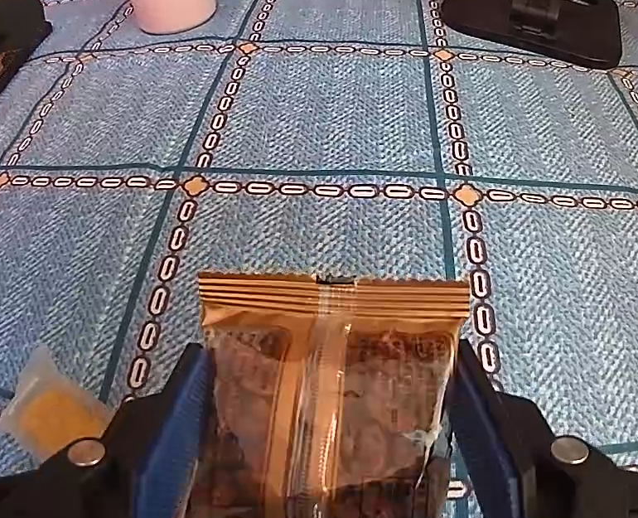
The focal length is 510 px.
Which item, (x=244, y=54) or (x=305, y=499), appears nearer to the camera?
(x=305, y=499)

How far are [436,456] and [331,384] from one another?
0.092 feet

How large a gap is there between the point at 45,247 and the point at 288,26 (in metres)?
0.219

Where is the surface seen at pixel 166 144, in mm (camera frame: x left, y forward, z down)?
(80, 253, -59)

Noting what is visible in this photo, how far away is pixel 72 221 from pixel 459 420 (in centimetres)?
19.9

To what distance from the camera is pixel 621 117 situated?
0.252m

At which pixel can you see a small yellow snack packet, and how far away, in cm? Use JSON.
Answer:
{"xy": [55, 413], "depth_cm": 14.9}

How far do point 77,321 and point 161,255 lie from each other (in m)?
0.046

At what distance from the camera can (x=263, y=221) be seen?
218 mm

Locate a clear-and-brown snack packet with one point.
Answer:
(324,446)

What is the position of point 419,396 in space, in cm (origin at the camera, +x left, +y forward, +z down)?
(-2.2, 10.7, 3.0)

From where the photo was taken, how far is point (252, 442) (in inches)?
4.12

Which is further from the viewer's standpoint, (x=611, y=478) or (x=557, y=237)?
(x=557, y=237)

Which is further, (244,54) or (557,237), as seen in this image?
(244,54)

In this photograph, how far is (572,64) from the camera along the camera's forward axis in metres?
0.290

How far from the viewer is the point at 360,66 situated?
28.9cm

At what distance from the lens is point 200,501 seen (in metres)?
0.100

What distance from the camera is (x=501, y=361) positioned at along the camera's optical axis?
17.1 centimetres

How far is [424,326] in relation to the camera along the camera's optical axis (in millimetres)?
113
